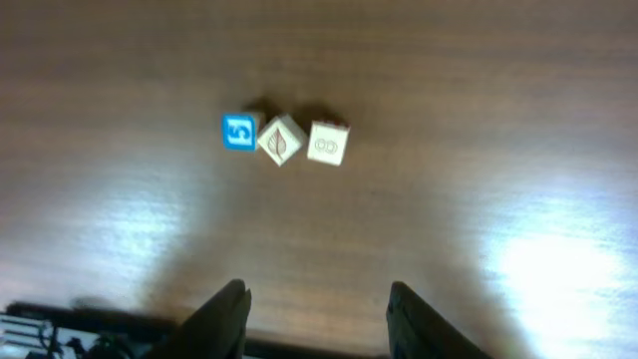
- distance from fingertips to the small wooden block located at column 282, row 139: 21.5 centimeters
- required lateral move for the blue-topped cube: Left
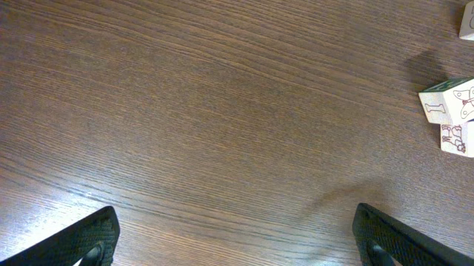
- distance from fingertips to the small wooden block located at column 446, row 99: 20.8 centimeters
